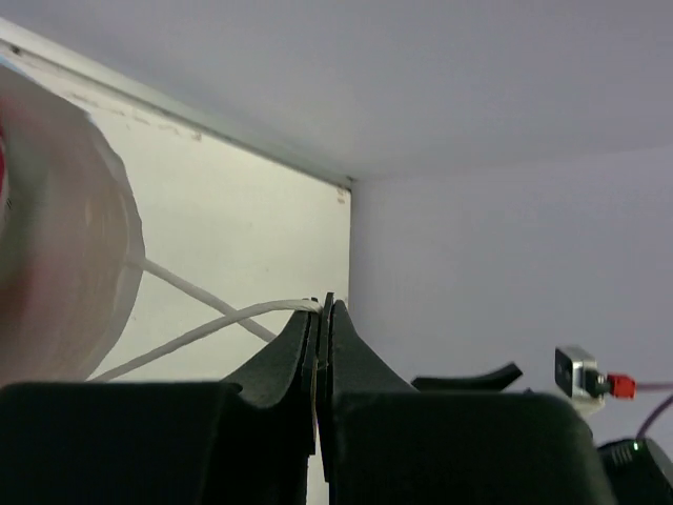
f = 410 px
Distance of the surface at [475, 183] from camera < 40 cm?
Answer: no
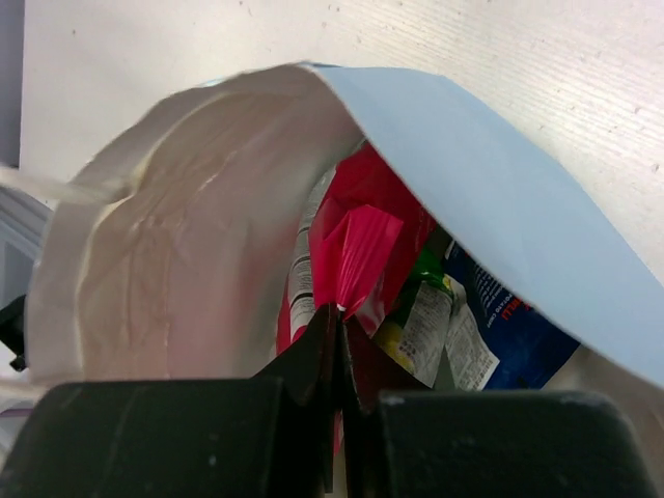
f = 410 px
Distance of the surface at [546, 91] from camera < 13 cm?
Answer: no
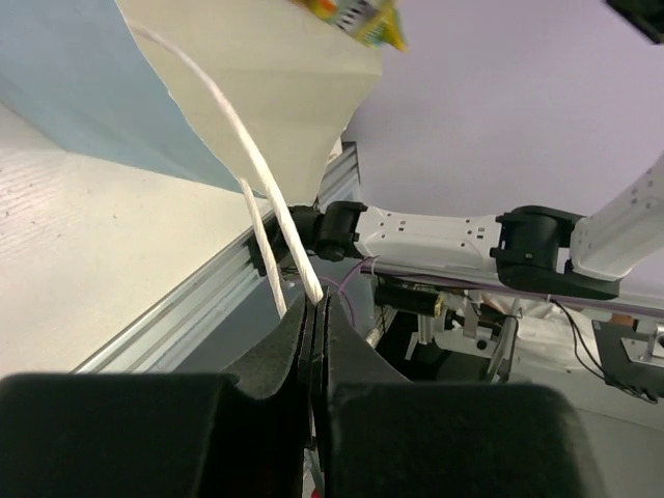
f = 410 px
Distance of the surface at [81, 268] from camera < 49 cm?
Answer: yes
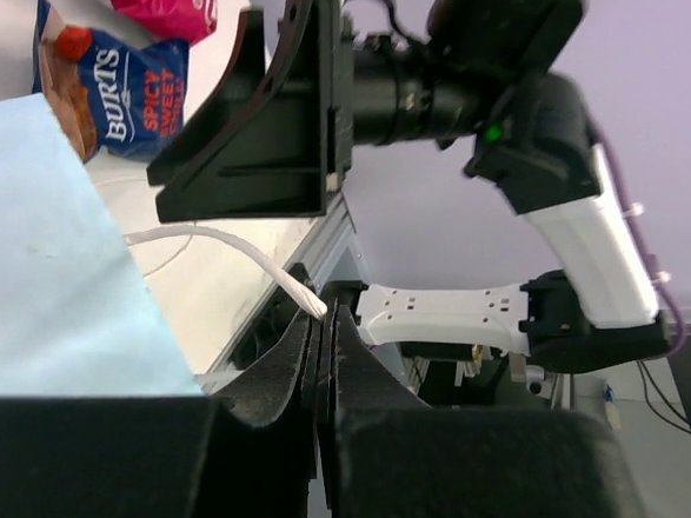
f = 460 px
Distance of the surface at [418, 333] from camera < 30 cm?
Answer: no
